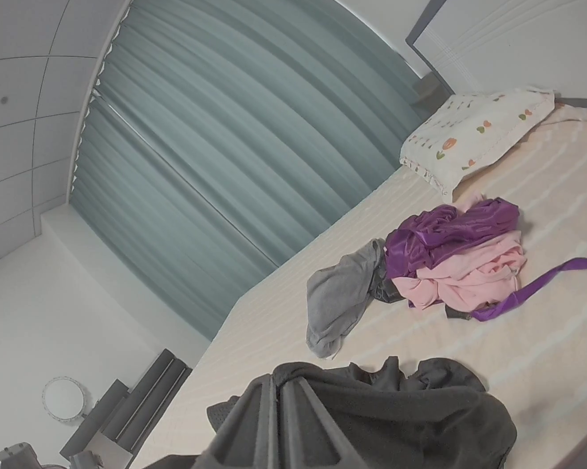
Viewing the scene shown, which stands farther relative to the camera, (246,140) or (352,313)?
(246,140)

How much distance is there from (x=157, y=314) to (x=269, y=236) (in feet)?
6.017

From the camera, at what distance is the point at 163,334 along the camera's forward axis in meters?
2.334

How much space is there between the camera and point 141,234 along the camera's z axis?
218.2cm

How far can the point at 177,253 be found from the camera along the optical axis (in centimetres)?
215.8

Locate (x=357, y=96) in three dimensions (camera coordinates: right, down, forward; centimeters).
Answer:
(41.0, -86.6, 132.1)

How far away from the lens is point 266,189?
1700 millimetres

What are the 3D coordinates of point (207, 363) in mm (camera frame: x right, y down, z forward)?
(-464, 701, 1075)

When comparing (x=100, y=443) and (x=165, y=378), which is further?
(x=165, y=378)

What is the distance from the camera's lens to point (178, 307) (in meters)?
2.535

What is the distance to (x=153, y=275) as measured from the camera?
240.5 centimetres

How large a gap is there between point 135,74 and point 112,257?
2139mm

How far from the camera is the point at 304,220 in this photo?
1741 mm

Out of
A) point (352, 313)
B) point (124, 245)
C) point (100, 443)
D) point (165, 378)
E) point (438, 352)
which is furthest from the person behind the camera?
point (124, 245)

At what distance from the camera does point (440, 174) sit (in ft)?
1.939

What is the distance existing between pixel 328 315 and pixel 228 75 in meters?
1.665

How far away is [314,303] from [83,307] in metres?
3.105

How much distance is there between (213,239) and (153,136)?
1.055 m

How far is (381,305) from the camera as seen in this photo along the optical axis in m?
0.484

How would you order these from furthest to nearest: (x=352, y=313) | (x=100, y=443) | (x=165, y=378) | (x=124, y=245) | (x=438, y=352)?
(x=124, y=245), (x=165, y=378), (x=100, y=443), (x=352, y=313), (x=438, y=352)

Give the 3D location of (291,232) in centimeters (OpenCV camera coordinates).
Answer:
(-1.3, -1.9, 180.1)

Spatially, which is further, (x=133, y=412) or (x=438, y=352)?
(x=133, y=412)

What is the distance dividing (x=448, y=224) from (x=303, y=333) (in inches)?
18.84
